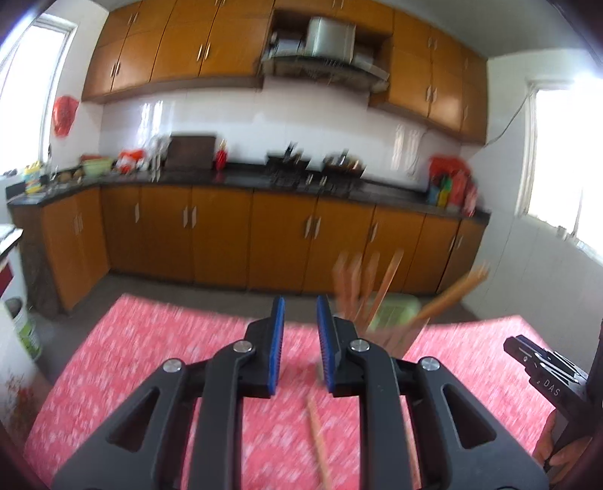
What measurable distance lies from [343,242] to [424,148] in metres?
1.343

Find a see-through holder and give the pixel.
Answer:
[381, 332]

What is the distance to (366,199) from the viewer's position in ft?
4.598

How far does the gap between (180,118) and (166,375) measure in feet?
6.929

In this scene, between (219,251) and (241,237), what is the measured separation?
0.573ft

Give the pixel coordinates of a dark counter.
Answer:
[245,181]

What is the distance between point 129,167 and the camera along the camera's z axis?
4.803 feet

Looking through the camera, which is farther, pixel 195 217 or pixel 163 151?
pixel 163 151

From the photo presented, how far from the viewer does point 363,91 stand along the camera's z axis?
1.554 meters

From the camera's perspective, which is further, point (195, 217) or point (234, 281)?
point (234, 281)

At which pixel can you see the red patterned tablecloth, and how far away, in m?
[151, 358], 0.301 m

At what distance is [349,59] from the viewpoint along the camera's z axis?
125.4 cm

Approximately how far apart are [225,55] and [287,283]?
5.463ft

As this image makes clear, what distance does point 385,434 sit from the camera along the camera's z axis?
0.133ft

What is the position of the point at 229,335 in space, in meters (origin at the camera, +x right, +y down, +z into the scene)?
(-0.135, 0.170, 0.404)

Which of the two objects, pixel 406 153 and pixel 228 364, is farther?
pixel 406 153

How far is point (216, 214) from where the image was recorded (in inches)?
52.59

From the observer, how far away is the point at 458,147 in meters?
1.864

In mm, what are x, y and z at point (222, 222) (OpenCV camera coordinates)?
(-482, -146, 1360)

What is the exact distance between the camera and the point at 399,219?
147.4cm
